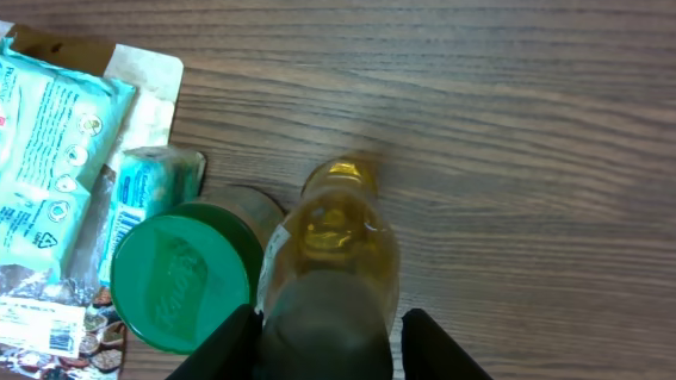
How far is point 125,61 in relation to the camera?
23.9 cm

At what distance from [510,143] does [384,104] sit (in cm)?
7.8

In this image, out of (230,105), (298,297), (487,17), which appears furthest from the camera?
(230,105)

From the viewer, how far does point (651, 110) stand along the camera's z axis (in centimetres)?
21.5

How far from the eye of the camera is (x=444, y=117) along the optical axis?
22.7 centimetres

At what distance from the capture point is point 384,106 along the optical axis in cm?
23.0

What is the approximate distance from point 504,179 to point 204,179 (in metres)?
0.19

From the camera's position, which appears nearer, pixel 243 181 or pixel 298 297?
pixel 298 297

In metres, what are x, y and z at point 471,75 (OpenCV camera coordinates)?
(0.078, -0.066, 0.222)

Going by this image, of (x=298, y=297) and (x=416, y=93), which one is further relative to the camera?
(x=416, y=93)

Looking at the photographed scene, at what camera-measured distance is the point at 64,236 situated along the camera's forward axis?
0.22 m

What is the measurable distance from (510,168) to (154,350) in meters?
0.27

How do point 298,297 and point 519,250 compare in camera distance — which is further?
point 519,250

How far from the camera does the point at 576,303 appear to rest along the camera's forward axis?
9.30 inches

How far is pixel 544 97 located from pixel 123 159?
23.3 centimetres

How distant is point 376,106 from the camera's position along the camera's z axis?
0.756 feet

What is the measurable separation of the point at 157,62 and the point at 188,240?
13.2cm

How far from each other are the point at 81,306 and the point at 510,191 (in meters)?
0.28

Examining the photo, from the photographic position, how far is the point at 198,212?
17.4 centimetres

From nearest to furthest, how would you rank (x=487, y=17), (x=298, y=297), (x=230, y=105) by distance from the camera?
(x=298, y=297) < (x=487, y=17) < (x=230, y=105)

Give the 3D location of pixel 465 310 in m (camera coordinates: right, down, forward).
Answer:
(0.081, 0.076, 0.244)

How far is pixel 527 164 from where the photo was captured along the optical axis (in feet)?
0.74

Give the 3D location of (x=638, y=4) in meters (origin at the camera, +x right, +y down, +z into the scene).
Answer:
(0.165, -0.102, 0.207)
